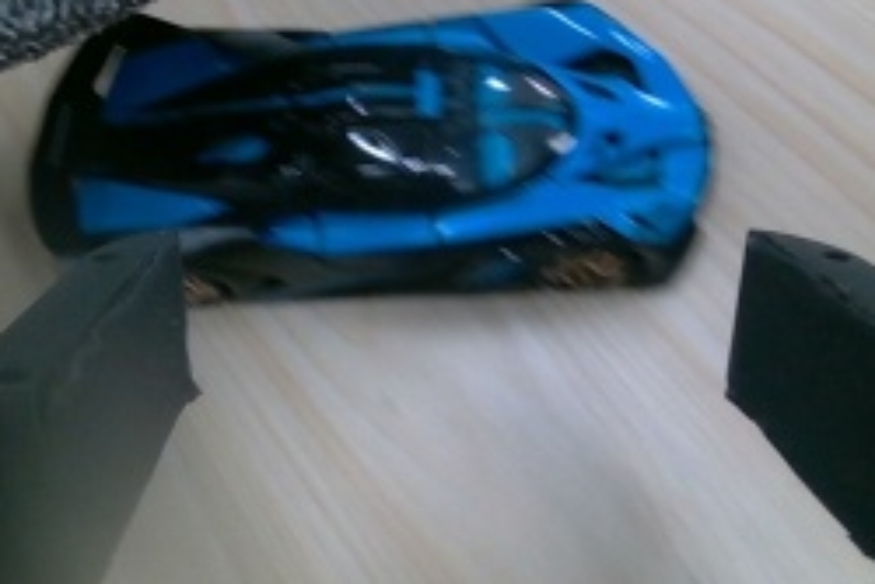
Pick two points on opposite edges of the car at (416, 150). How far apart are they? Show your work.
Real size ≈ 15.2 cm
Edges: (31, 163), (710, 141)
Size in the image = sqrt((710 - 31)^2 + (163 - 141)^2) = 679 px
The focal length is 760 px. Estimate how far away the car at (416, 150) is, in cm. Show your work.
Depth = focal length * real size / size in the image = 760 * 15.2 / 679 = 17.0 cm
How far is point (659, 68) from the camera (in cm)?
17.7
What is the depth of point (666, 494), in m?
0.149
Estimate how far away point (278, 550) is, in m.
0.154
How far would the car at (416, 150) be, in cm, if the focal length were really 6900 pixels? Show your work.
Depth = focal length * real size / size in the image = 6900 * 15.2 / 679 = 154.5 cm
